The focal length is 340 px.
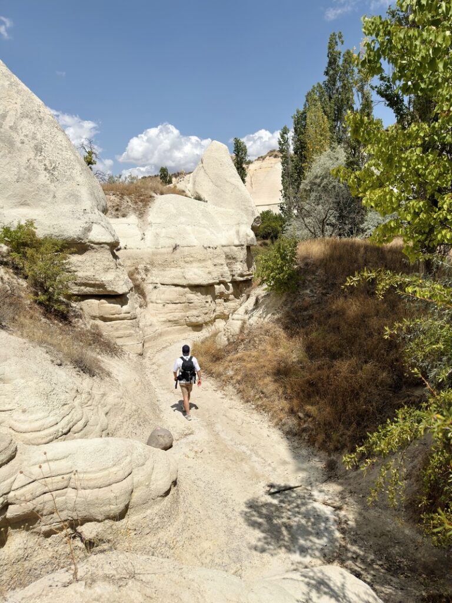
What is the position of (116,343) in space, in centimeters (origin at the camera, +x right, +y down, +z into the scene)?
(-376, 142, 1161)

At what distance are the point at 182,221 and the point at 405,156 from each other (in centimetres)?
1270

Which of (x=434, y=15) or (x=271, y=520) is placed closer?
(x=434, y=15)

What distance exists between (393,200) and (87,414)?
5989 mm

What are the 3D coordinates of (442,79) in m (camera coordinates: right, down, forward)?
(2.56, -2.62, 4.00)

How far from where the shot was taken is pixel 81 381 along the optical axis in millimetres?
6781

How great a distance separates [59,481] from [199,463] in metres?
3.32

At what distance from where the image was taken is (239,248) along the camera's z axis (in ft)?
57.9

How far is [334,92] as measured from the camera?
28484 mm

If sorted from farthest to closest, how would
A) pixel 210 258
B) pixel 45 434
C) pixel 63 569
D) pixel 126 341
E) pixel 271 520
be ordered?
pixel 210 258 → pixel 126 341 → pixel 271 520 → pixel 45 434 → pixel 63 569

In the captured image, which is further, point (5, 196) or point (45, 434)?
point (5, 196)

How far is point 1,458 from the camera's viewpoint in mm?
3795

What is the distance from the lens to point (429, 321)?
11.0 ft

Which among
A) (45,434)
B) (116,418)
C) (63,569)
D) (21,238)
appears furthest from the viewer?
(21,238)

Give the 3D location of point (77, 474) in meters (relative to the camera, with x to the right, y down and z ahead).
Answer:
(-1.83, 2.14, 4.18)

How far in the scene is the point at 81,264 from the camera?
11062 mm

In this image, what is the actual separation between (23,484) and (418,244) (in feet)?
19.6

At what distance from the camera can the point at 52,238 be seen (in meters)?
10.4

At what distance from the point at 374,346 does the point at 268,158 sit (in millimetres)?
53730

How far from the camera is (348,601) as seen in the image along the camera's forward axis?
382 cm

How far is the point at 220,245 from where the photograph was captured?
16766 millimetres

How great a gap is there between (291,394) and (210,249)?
917 centimetres

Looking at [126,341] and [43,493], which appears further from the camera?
[126,341]
